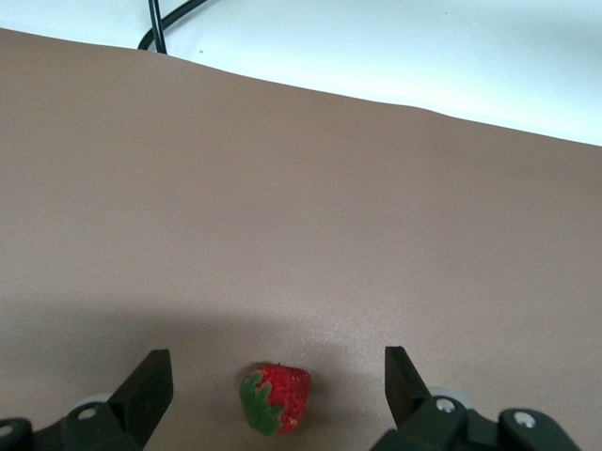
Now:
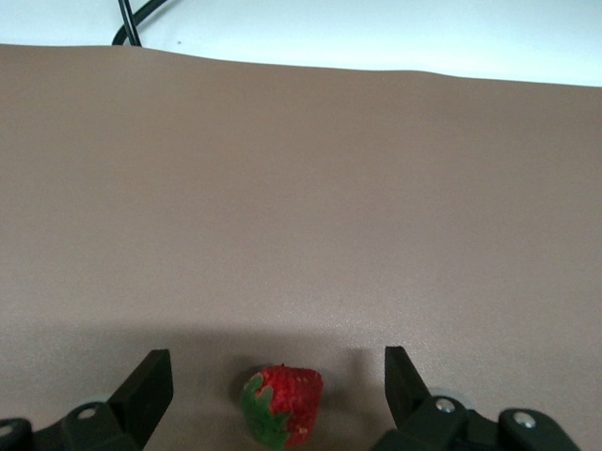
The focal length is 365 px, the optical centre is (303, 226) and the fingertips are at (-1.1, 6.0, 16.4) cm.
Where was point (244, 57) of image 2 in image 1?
[260, 73]
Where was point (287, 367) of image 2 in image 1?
[283, 366]
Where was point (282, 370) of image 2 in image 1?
[279, 369]
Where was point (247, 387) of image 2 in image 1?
[248, 382]
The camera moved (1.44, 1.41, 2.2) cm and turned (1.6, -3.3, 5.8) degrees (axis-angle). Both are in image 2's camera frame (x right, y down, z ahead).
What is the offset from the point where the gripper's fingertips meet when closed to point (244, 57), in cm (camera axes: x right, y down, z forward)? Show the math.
In image 1: (260, 73)
Lens distortion: small
Without the rotation = (260, 73) rotated by (-1.6, 3.3, -5.8) degrees = (267, 90)
Shift in y = 90 - 57 = 33 px
Pixels from centre = 90 - 226 = -136 px
Depth = (focal length * move down - pixels from centre * move ahead) / shift = (365 * 1.41 - (-136) * 2.2) / 33 = (514.65 - (-299.2)) / 33 = 813.85 / 33 = 24.7 cm
Right of the camera: about -4.0 cm
Down from the camera: about -11.6 cm
Offset = (right, down, depth) - fingertips = (-4.0, -11.6, 24.7) - (-1.1, 6.0, 16.4) = (-2.9, -17.6, 8.3) cm
Would closing now pinch that exact spot? no
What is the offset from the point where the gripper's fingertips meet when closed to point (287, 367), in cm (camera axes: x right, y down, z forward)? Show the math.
In image 1: (283, 366)
Lens distortion: small
Without the rotation = (283, 366) rotated by (-1.6, 3.3, -5.8) degrees = (319, 378)
Shift in x = 319 - 287 = 32 px
Pixels from centre = 319 - 303 = 16 px
Depth = (focal length * move right - pixels from centre * move ahead) / shift = (365 * 1.44 - 16 * 2.2) / 32 = (525.6 - 35.2) / 32 = 490.4 / 32 = 15.3 cm
Right of the camera = (x - centre x) * depth / focal length = (287 - 303) * 15.3 / 365 = -0.7 cm
Down from the camera = (y - centre y) * depth / focal length = (367 - 226) * 15.3 / 365 = 5.9 cm
Offset = (right, down, depth) - fingertips = (-0.7, 5.9, 15.3) - (-1.1, 6.0, 16.4) = (0.4, -0.1, -1.1) cm
Would closing now pinch that exact spot? yes
